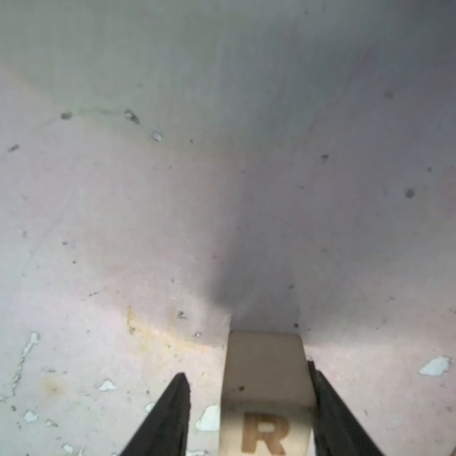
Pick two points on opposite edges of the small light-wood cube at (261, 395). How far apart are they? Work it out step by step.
True size: about 2.8 cm
Opposite edges: (222, 393), (315, 398)
Size in the image = sqrt((315 - 222)^2 + (398 - 393)^2) = 93 px
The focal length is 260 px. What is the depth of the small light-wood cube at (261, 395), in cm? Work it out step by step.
Depth = focal length * true size / size in the image = 260 * 2.8 / 93 = 7.8 cm
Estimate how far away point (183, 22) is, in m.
0.073
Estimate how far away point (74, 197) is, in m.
0.091
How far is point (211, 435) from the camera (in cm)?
12.6
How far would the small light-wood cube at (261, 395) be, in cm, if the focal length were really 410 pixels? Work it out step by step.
Depth = focal length * true size / size in the image = 410 * 2.8 / 93 = 12.3 cm
